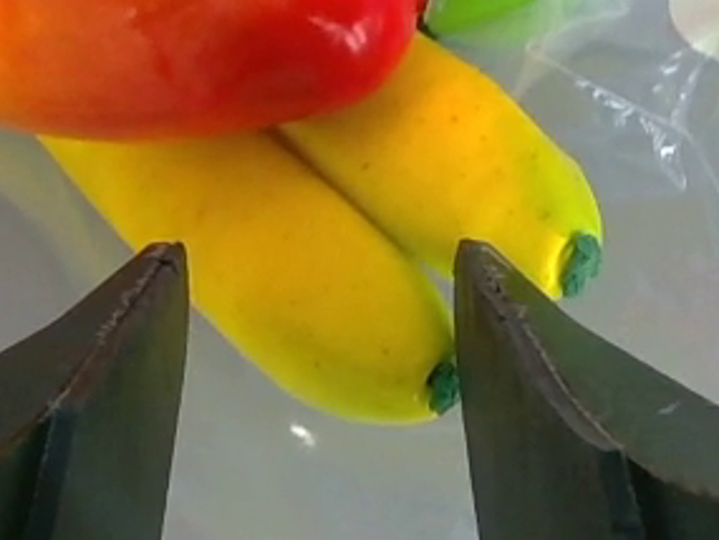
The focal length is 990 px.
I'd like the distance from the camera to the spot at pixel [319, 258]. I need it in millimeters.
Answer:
roughly 173 millimeters
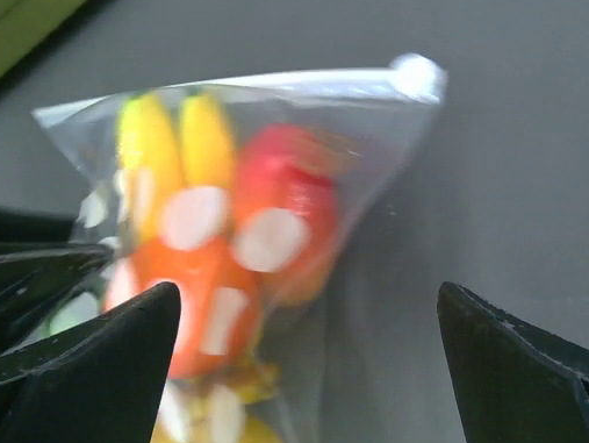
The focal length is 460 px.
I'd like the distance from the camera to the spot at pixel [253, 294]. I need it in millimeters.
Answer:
roughly 219 millimeters
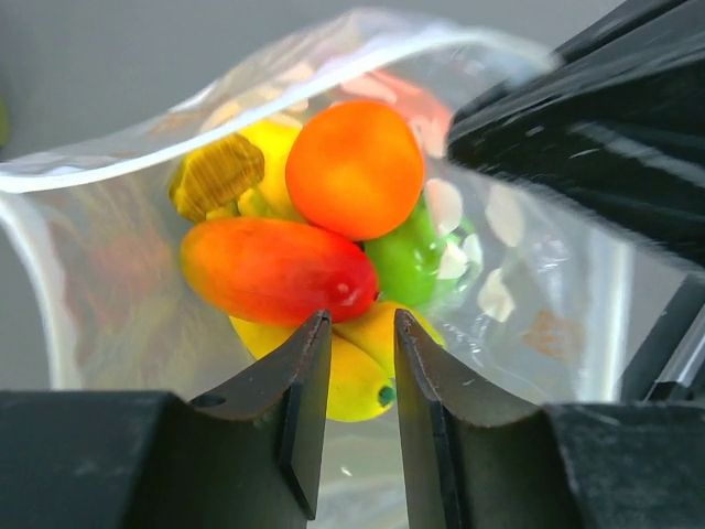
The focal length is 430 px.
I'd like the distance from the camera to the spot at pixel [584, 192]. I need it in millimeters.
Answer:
roughly 111 millimeters
